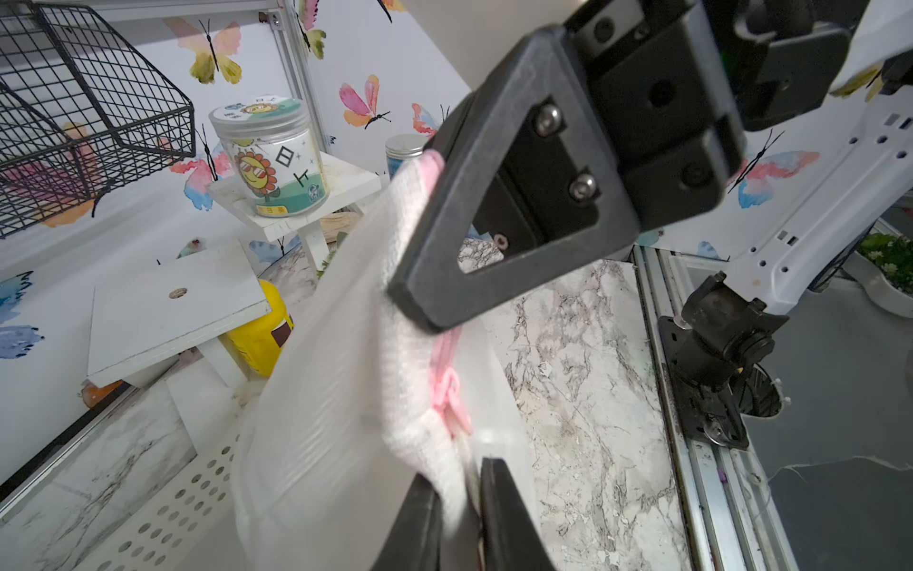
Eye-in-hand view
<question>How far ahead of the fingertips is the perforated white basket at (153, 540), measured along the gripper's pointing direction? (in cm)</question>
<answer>~9.9 cm</answer>
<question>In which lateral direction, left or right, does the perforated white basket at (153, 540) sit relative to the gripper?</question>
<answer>Left</answer>
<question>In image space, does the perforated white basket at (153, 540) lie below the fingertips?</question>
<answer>Yes</answer>
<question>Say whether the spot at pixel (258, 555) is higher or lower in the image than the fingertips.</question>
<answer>Lower</answer>
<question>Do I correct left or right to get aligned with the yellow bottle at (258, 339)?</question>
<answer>Left</answer>
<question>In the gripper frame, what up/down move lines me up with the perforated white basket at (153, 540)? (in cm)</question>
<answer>Down: 22.7 cm</answer>
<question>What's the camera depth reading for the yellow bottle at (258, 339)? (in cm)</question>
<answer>~40.0 cm</answer>
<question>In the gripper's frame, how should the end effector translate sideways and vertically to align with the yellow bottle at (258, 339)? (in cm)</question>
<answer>Left: 25.3 cm, down: 14.3 cm</answer>
